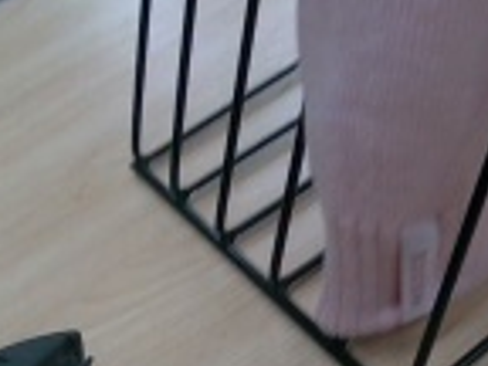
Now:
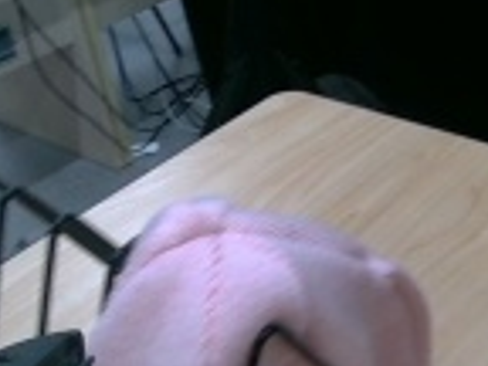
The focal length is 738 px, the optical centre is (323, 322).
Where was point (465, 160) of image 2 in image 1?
out of view
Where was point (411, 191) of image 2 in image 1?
out of view
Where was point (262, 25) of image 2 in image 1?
out of view
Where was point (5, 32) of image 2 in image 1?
out of view
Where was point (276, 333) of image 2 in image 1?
out of view
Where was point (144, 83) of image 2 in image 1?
out of view
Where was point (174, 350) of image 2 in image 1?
out of view
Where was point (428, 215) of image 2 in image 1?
out of view
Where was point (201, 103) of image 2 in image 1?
out of view
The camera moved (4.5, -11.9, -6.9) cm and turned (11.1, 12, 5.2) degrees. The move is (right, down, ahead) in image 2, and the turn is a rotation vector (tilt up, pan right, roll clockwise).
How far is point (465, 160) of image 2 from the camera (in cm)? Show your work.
In image 1: out of view, so can't triangulate
Depth ≈ 58.7 cm
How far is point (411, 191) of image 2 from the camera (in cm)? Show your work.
In image 1: out of view, so can't triangulate
Depth ≈ 56.0 cm
